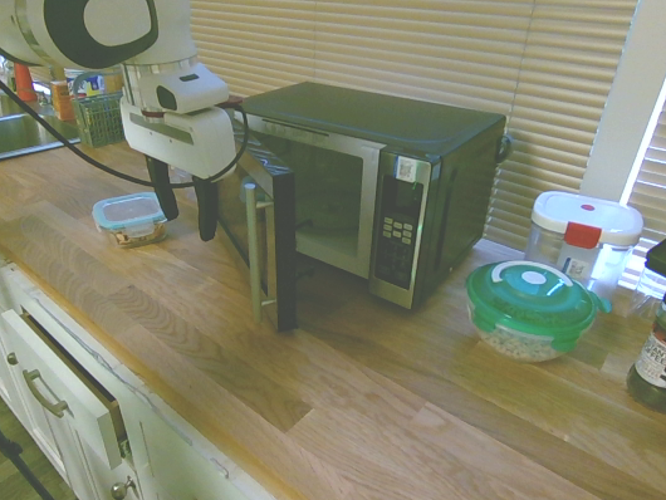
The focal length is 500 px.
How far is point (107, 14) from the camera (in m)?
0.447
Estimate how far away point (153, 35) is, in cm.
49.1
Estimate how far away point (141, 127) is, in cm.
62.7
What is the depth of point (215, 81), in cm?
55.0
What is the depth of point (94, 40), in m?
0.447
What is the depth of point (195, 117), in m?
0.530
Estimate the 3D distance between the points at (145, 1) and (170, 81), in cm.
8.1
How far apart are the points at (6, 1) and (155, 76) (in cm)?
14.4
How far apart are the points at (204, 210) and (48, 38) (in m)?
0.248
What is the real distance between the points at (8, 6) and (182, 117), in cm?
18.1
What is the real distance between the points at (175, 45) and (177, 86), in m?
0.046
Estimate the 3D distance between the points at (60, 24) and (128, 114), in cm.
21.0
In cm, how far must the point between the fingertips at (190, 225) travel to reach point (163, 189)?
6.1
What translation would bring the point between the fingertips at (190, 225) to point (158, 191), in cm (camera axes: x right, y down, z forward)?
-4.3, -4.6, 0.0
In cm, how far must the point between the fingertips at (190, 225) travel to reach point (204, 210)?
7.1
